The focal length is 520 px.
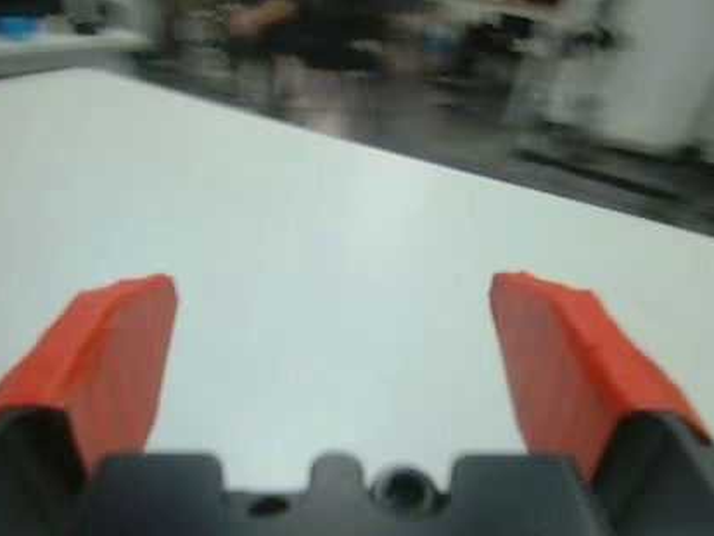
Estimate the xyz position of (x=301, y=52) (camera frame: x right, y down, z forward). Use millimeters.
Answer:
(-248, -937, 2397)

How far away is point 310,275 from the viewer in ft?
1.301

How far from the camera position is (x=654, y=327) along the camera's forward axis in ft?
1.290

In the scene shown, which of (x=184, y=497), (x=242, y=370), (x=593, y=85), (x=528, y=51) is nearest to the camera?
(x=184, y=497)

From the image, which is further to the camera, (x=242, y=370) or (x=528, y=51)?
(x=528, y=51)

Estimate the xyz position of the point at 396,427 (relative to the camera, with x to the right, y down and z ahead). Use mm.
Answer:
(22, 86, 271)

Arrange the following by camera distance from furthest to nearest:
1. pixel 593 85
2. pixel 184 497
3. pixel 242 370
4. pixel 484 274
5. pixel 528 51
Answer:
pixel 528 51 → pixel 593 85 → pixel 484 274 → pixel 242 370 → pixel 184 497

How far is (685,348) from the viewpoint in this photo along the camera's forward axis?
374 millimetres

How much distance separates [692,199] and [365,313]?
2.661 metres

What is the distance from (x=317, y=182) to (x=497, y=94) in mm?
2852

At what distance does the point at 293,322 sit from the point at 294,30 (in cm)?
227.5

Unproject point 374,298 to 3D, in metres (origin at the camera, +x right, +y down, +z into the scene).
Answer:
(0.012, 0.023, 0.380)

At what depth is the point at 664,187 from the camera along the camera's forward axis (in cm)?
257.6

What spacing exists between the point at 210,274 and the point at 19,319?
0.415ft

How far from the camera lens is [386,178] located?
59.8 centimetres

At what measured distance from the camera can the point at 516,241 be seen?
1.626 ft

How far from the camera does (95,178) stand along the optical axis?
1.646 ft

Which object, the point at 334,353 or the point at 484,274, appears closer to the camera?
the point at 334,353

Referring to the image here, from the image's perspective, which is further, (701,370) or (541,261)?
(541,261)

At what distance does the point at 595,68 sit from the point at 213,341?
2.607 m

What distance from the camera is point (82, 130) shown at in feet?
2.018

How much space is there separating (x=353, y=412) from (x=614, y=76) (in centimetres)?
307.3

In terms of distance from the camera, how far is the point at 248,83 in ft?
8.838
